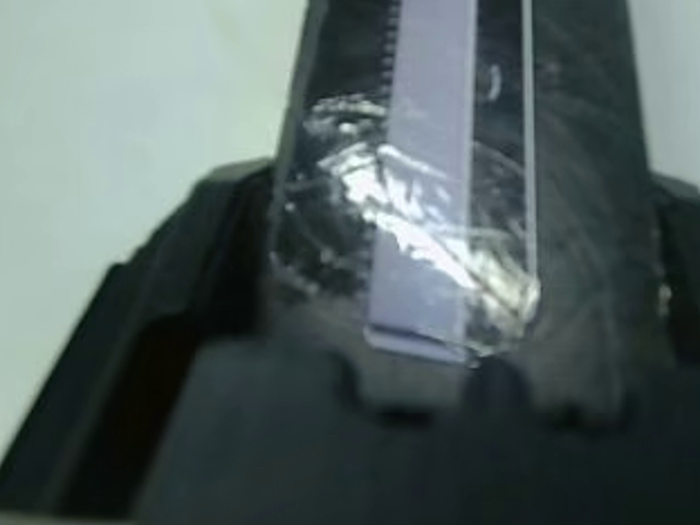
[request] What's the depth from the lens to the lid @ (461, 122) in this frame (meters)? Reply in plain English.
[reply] Looking through the camera, the lid @ (461, 122) is about 0.094 meters away.
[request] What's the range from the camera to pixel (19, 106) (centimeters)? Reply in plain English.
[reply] The camera is separated from pixel (19, 106) by 15.1 centimeters.
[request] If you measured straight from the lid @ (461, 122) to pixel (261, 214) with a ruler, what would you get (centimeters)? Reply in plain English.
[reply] The distance separating the lid @ (461, 122) and pixel (261, 214) is roughly 3.2 centimeters.
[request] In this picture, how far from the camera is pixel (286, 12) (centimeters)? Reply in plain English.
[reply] From the lens, pixel (286, 12) is about 15.3 centimeters away.
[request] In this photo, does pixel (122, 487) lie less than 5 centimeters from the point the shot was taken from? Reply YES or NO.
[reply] NO.
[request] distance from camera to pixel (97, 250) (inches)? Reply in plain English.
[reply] The camera is separated from pixel (97, 250) by 5.1 inches.
